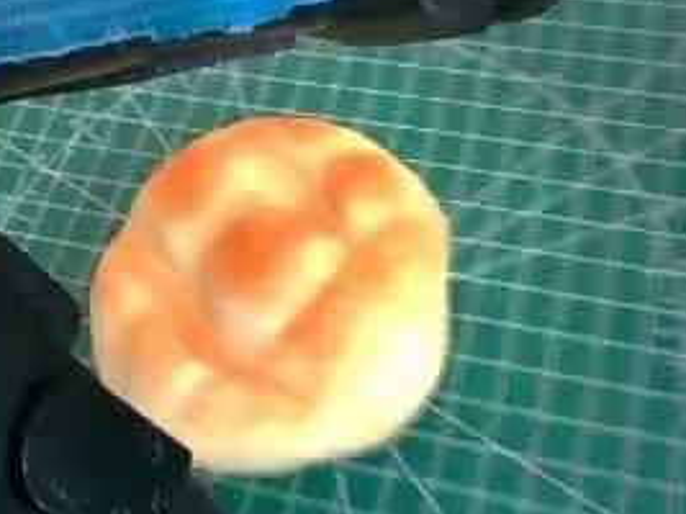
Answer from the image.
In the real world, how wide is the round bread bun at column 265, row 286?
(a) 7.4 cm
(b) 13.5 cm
a

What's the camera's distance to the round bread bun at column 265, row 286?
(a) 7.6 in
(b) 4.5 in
a

